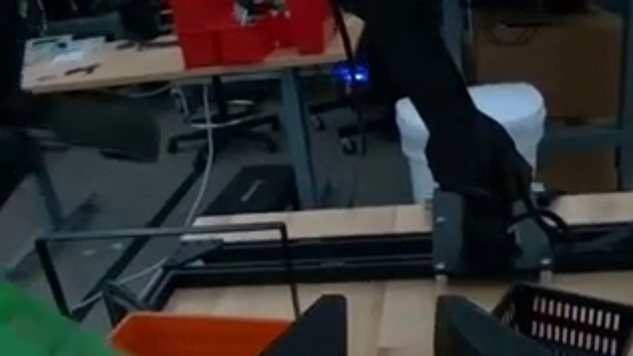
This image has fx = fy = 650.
What distance is point x=382, y=119 from the camera at? Roughly is fine.
Answer: 3.7 metres
How far off is point x=555, y=173 from whoever took this picture? Roughly is fine.
Answer: 2.4 metres
How far does point x=264, y=169 lie from the point of view of this shot? Roughly is fine.
Answer: 3.0 metres
What is the distance between point x=535, y=318 and point x=555, y=173, measured point to point? Roughly is fine.
Answer: 2.0 metres
Which of point x=535, y=318 or point x=238, y=292 is the shorter distance from the camera?
Answer: point x=535, y=318
